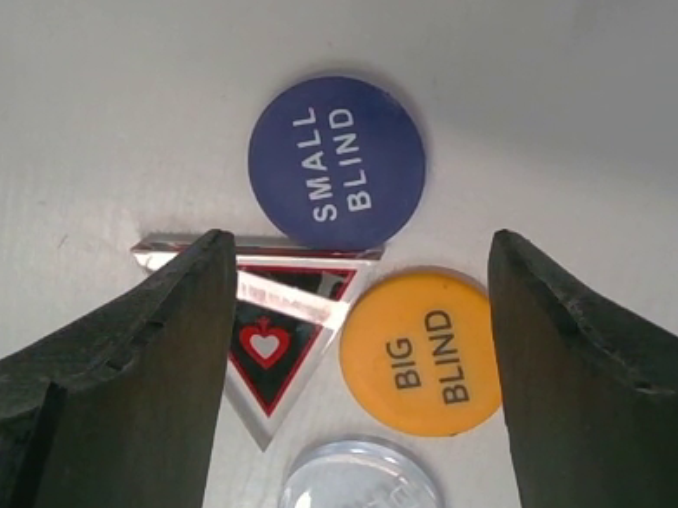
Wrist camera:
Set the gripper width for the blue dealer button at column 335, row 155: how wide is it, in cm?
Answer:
4.8cm
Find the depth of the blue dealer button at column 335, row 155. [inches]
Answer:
7.8in
